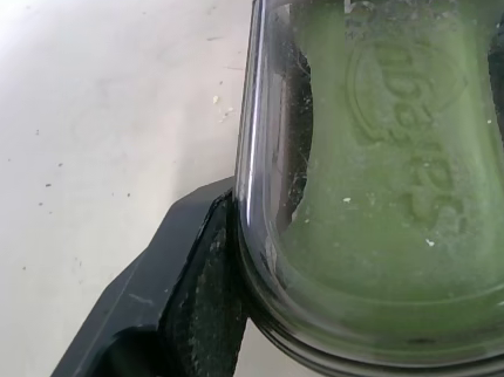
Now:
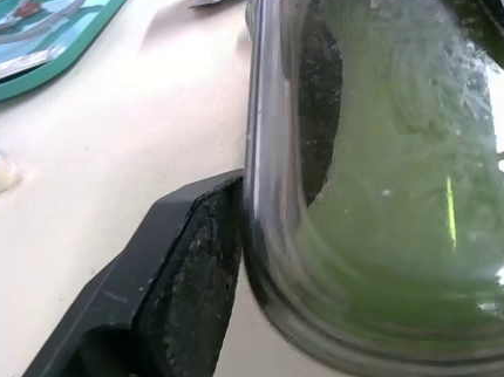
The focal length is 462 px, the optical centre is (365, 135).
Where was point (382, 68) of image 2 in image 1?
moved
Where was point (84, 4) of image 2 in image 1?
out of view
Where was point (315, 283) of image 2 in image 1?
moved
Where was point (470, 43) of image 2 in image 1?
moved
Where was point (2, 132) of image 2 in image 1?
out of view
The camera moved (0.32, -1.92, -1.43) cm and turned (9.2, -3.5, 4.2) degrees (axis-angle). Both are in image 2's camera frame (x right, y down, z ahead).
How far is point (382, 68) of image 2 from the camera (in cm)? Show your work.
Match in image 1: it moved, so can't triangulate
Estimated depth ≈ 8.1 cm
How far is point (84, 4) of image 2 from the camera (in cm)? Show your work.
Match in image 1: out of view, so can't triangulate
Estimated depth ≈ 41.9 cm
